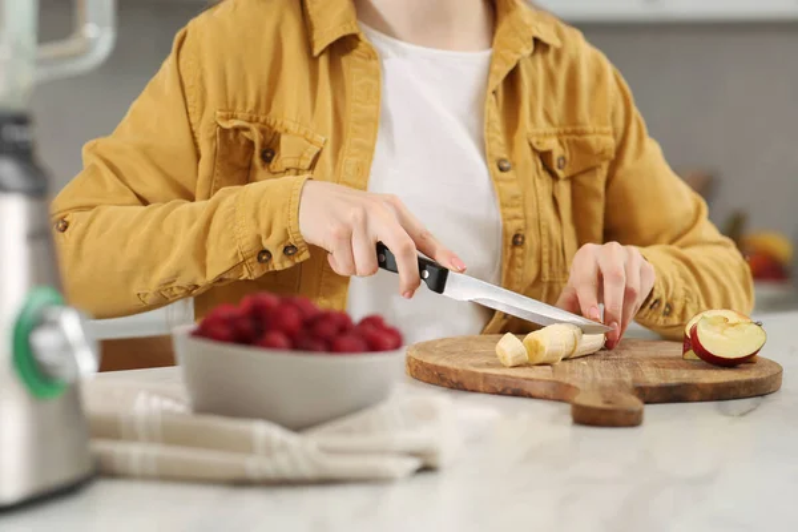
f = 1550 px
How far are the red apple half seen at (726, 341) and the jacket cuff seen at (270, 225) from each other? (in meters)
0.46 meters

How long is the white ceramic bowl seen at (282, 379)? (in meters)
0.15 meters

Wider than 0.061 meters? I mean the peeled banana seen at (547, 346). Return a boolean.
false

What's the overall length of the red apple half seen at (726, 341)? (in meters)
0.07 meters

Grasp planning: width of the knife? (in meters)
0.02 meters

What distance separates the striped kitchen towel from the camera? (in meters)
1.09 meters

